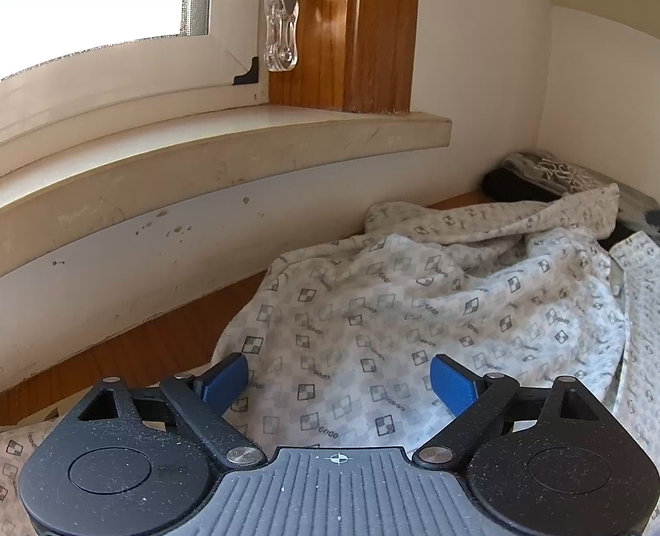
**From the viewpoint of this shot, is the point at column 143, row 89 under 30 cm away?**
Yes.

**At what distance from the camera does the point at column 538, row 144 appear, in cm?**
About 60.7 cm.

**So how far away from us is the point at column 213, row 511 in this picture, in cm?**
About 4.3 cm.

**What's the distance from my viewpoint to the point at column 578, row 101, in cm?**
About 50.0 cm.

**I need to know which of the point at column 145, row 376 and the point at column 453, row 102 is farther from the camera.**
The point at column 453, row 102.

